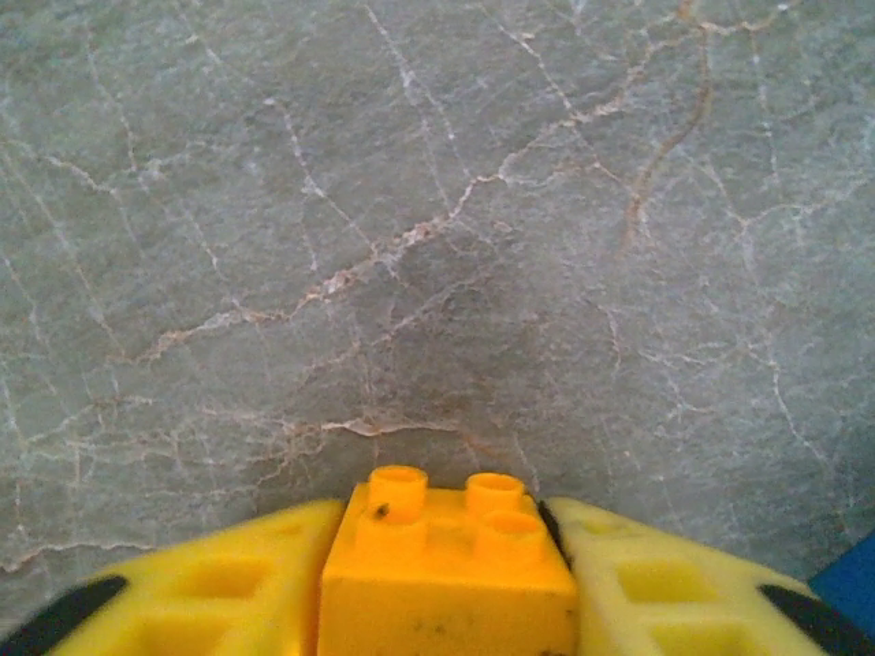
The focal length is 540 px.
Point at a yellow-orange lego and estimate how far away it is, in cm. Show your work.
Location: (432, 573)
Opposite edges: (327, 561), (562, 561)
Apparent size = 562 − 327 = 235 px
Actual size ≈ 3.2 cm
Distance from the camera = focal length × actual size ÷ apparent size = 540 × 3.2 ÷ 235 = 7.4 cm
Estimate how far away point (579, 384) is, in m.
0.095
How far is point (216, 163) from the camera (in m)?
0.093
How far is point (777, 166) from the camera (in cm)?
9.3
